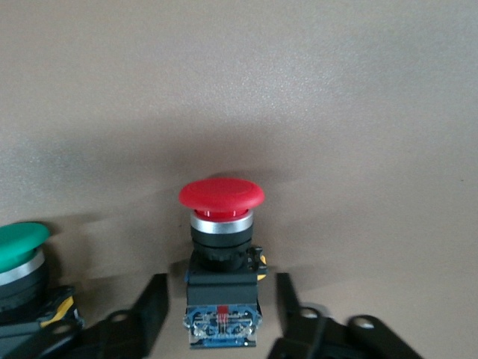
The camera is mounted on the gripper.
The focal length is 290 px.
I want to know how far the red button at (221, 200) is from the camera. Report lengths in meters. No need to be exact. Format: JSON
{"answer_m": 0.13}
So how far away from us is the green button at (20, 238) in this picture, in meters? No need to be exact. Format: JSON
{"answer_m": 0.14}
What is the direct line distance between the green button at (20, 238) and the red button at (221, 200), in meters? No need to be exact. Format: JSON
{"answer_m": 0.10}
